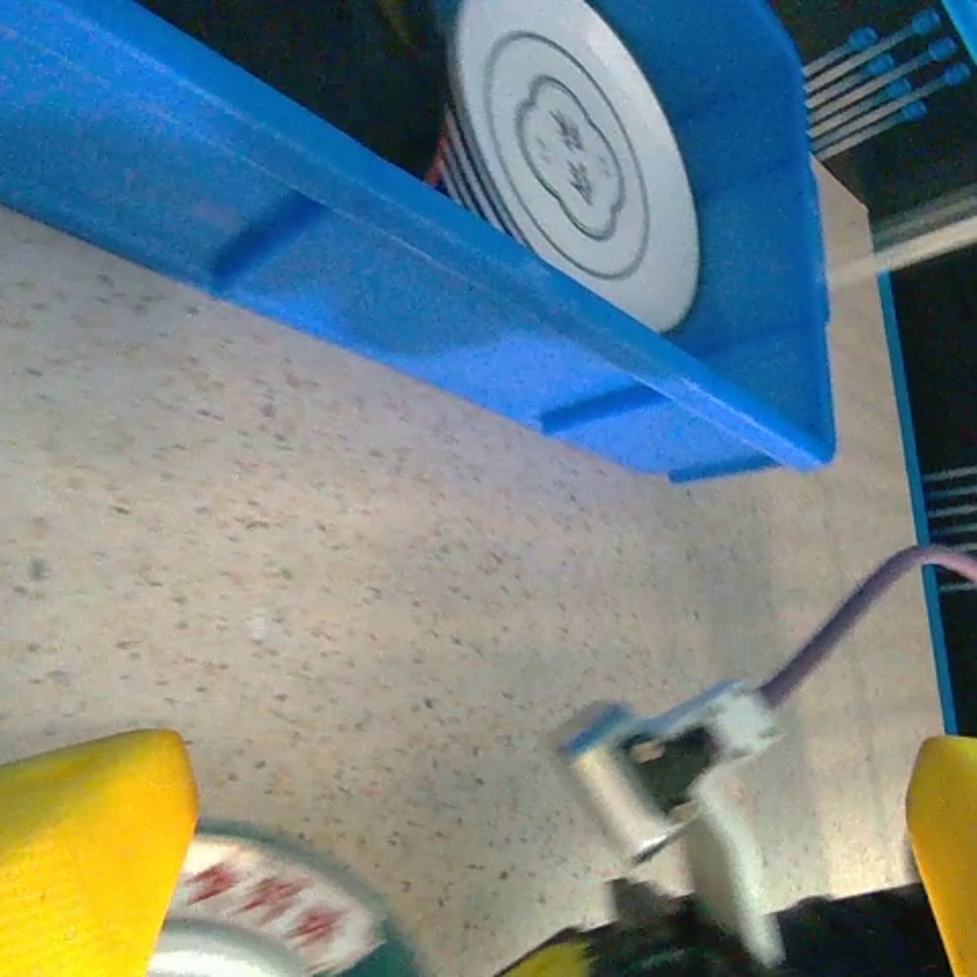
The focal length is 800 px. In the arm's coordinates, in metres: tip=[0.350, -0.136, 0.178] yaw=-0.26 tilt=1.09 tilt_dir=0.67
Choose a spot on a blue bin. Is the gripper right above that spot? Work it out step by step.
Blue bin: pixel (86, 117)
Going straight down, the gripper lands at: (60, 755)
Error right in the picture ≈ -0.040 m (as if seen from straight overhead; perspective puts the point's pixel right of the landing spot)
Error up in the picture ≈ 0.130 m
Picture right, in the arm's axes = (cos(yaw), sin(yaw)) = (cos(-0.26), sin(-0.26)) = (0.966, -0.257)
Picture up, in the arm's axes = (-sin(yaw), cos(yaw)) = (0.257, 0.966)
Move = error right · picture right + error up · picture up = -0.040 · (0.966, -0.257) + 0.130 · (0.257, 0.966) = (-0.005, 0.136) m
Target = tip + move = (0.350, -0.136) + (-0.005, 0.136) = (0.345, 0.000) m
Distance to move = √((-0.005)² + 0.136²) = 0.136 m
Lined up (within 0.02 m)? 0.136 ≥ 0.02, so no
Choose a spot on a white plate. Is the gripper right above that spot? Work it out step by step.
White plate: pixel (566, 153)
Going straight down, the gripper lands at: (60, 755)
Error right in the picture ≈ 0.156 m
Error up in the picture ≈ 0.263 m
Picture right, in the arm's axes = (cos(yaw), sin(yaw)) = (cos(-0.26), sin(-0.26)) = (0.966, -0.257)
Picture up, in the arm's axes = (-sin(yaw), cos(yaw)) = (0.257, 0.966)
Move = error right · picture right + error up · picture up = 0.156 · (0.966, -0.257) + 0.263 · (0.257, 0.966) = (0.218, 0.214) m
Target = tip + move = (0.350, -0.136) + (0.218, 0.214) = (0.568, 0.078) m
Distance to move = √(0.218² + 0.214²) = 0.305 m
Lined up (within 0.02 m)? 0.305 ≥ 0.02, so no
